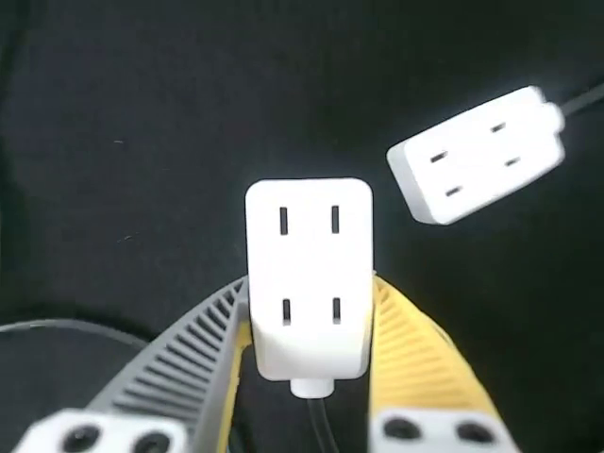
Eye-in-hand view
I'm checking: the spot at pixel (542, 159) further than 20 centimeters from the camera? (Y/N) N.
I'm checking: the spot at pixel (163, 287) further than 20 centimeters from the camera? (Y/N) N.
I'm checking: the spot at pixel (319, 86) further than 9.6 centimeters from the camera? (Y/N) Y.
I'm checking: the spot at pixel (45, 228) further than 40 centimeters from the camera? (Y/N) N.
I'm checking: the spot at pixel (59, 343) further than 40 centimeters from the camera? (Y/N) N.
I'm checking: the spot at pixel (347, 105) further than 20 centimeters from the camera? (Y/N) N.
